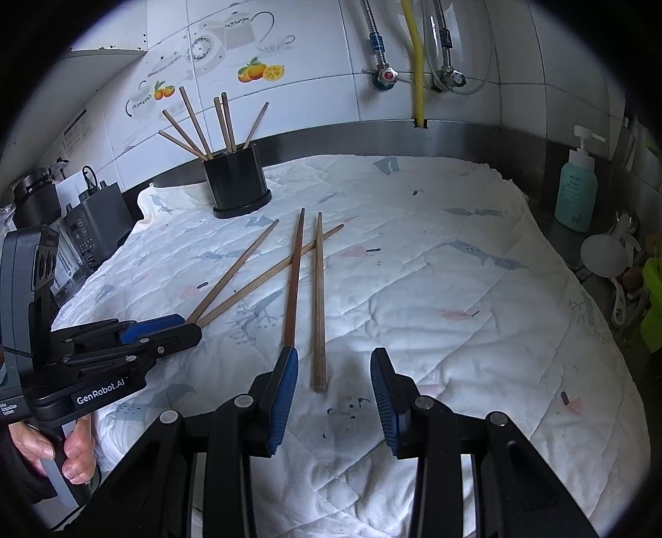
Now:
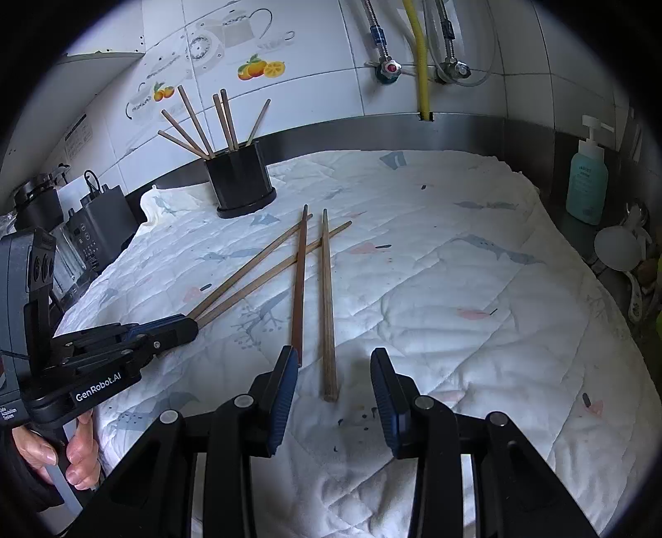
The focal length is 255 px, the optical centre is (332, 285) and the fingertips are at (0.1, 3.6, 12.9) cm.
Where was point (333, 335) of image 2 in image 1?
[324, 332]
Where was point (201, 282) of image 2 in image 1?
[197, 280]
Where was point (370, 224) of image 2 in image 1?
[362, 228]
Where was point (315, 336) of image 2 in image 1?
[307, 333]
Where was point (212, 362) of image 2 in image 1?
[209, 356]
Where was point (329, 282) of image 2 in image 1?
[322, 283]
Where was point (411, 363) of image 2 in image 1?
[395, 359]
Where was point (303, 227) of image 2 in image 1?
[299, 230]
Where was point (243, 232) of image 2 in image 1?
[239, 233]
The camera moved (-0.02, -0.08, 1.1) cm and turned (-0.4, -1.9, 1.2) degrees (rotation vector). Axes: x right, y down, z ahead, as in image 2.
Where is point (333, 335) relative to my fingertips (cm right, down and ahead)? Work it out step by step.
Match in image 1: (324, 332)
Lens distortion: small
Without the rotation = (324, 332) rotated by (0.4, 1.9, -1.2) degrees = (333, 330)
Shift in y = 330 − 335 = -5 px, too small to triangulate
Estimated depth ≈ 14.3 cm
Right of the camera = (x − centre x) × depth ÷ focal length = (333 − 332) × 14.3 ÷ 255 = 0.1 cm
Down from the camera = (y − centre y) × depth ÷ focal length = (335 − 285) × 14.3 ÷ 255 = 2.8 cm
From the fingertips = (right, down, depth) − fingertips = (0.1, 2.8, 14.3) − (0.1, 3.6, 12.9) = (0.0, -0.8, 1.4) cm
Between the fingers? no
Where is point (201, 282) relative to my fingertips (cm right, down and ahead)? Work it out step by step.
Match in image 1: (197, 280)
Lens distortion: too large to triangulate
Estimated depth ≈ 22.5 cm
Right of the camera ≈ -12.8 cm
Down from the camera ≈ -0.3 cm
From the fingertips = (right, down, depth) − fingertips = (-12.8, -0.3, 22.5) − (0.1, 3.6, 12.9) = (-12.9, -3.9, 9.6) cm
Between the fingers? no
